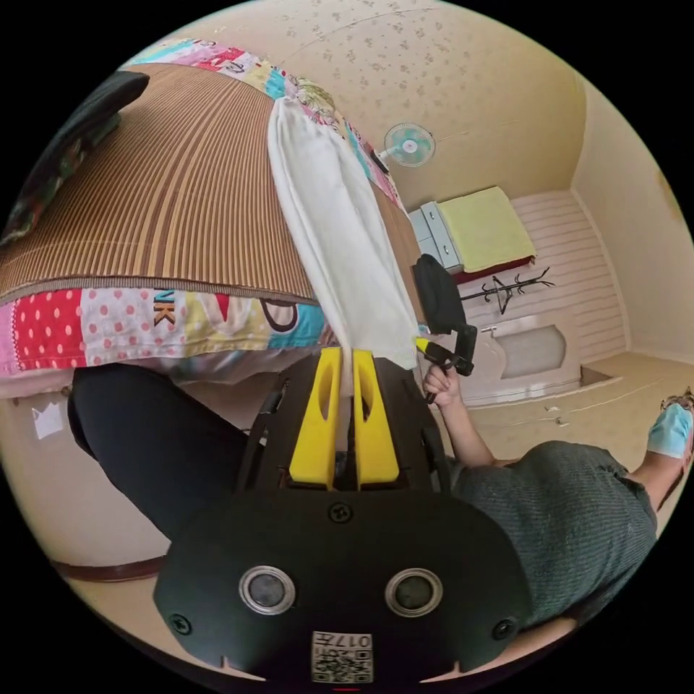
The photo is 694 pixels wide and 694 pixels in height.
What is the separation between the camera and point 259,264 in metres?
0.247

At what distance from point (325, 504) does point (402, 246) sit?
103.7cm

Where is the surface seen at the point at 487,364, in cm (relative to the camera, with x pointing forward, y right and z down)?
(215.6, 169.6, 12.7)

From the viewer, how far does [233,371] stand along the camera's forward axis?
0.301 meters

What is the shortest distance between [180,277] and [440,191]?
97.01 inches

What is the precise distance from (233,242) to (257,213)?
0.079 meters

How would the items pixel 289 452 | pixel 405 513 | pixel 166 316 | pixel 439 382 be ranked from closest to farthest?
pixel 405 513, pixel 289 452, pixel 166 316, pixel 439 382

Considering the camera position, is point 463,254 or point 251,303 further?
point 463,254

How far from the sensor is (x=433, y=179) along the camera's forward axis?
1.442m

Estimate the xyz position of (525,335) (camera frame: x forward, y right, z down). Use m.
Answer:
(1.845, 2.072, -0.216)

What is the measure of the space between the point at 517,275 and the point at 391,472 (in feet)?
8.820

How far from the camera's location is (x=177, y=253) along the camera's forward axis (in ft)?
0.516

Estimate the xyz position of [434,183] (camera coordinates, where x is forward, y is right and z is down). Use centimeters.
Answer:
(150.2, 85.0, -169.4)

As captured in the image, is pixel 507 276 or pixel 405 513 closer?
pixel 405 513

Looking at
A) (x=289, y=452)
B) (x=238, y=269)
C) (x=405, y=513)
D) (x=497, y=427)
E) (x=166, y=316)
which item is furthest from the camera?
(x=497, y=427)

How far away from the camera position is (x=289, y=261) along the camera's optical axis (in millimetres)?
297

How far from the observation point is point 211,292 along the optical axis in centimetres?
18.9

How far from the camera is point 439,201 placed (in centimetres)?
175.6

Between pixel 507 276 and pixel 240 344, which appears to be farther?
pixel 507 276

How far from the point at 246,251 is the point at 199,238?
0.221 feet

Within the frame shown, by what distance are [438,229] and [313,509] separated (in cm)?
238.6

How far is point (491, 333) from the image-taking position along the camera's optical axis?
2.081 meters

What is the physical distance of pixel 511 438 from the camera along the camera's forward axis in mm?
940
